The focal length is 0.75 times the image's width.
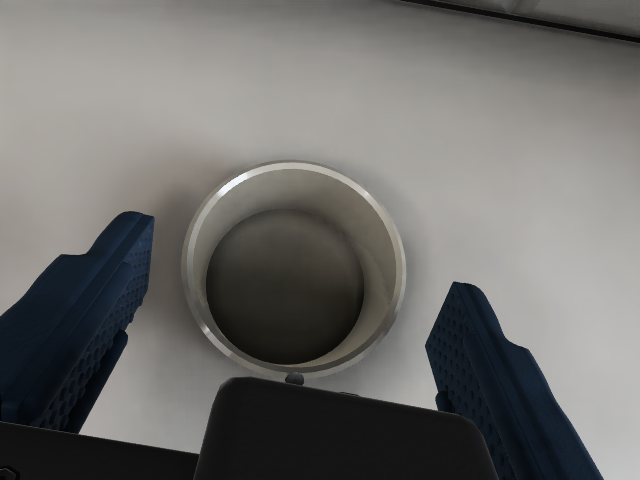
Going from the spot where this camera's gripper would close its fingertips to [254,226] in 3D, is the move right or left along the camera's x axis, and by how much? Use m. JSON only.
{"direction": "left", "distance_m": 0.023}

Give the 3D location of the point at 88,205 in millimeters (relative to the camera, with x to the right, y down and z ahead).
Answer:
(-104, -15, 217)

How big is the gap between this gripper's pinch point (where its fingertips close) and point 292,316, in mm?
55

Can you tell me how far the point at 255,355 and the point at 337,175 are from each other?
8.2cm

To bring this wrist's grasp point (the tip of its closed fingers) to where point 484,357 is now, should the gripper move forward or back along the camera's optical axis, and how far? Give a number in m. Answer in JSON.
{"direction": "back", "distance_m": 0.033}

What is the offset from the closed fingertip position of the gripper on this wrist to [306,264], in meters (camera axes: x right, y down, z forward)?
(0.001, -0.004, 0.060)

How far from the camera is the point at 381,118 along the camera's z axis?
0.26m

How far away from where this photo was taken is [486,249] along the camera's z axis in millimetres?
246

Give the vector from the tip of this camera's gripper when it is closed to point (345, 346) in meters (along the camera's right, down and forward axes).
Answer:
(0.017, 0.028, 0.037)

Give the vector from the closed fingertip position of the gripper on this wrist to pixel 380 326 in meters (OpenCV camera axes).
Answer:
(0.029, 0.017, 0.020)

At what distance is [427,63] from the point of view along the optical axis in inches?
10.85

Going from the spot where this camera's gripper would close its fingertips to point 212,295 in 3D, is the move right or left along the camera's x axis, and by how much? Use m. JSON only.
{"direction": "left", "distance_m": 0.039}

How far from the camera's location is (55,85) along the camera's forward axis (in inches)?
9.12

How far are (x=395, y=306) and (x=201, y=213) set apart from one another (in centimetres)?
7.9

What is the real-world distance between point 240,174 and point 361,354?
8.1cm

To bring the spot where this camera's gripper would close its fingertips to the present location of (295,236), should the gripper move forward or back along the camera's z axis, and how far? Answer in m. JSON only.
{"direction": "forward", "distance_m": 0.063}

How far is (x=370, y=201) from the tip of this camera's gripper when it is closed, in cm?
5.3

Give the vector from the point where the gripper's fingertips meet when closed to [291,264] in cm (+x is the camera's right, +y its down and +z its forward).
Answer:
(-0.6, -0.4, 5.9)

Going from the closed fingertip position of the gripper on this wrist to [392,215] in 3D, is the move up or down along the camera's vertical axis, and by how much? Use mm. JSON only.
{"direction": "up", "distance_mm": 27}

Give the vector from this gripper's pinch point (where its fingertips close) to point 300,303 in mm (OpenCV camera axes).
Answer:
(-2, 13, 54)
